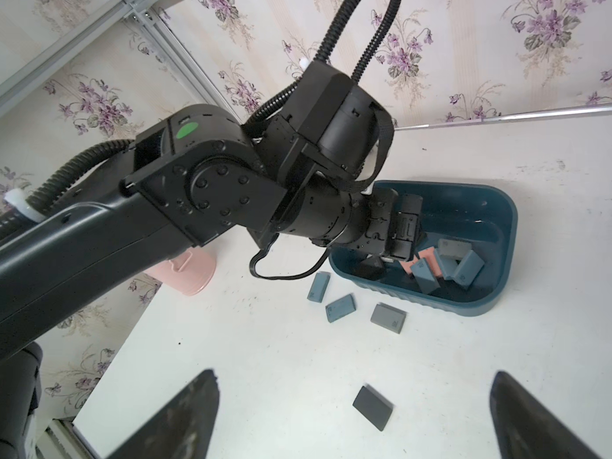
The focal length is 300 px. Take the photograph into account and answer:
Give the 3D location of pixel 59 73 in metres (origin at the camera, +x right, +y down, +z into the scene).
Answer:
(-0.463, -0.280, 0.632)

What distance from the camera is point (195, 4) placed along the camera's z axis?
654 mm

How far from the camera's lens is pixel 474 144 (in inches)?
19.30

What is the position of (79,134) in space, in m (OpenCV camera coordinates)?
(-0.451, -0.182, 0.669)

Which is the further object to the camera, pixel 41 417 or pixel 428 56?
pixel 41 417

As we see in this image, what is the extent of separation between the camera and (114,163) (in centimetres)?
20.5

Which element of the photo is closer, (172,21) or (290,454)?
(290,454)

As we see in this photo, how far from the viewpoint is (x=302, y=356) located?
45.6 centimetres

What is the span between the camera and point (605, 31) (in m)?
0.358

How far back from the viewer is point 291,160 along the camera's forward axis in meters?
0.210

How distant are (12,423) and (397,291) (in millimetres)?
341

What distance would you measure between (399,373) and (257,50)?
0.663 m

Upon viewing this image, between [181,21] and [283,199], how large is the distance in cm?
69.6

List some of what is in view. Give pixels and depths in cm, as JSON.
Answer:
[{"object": "worktop", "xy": [610, 368], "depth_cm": 26.3}, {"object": "lone black eraser", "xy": [373, 406], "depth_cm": 36.1}]

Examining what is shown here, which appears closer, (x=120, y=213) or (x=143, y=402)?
(x=120, y=213)

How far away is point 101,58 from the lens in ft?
2.214

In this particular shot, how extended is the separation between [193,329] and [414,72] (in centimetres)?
62.6

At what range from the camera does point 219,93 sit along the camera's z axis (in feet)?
2.770
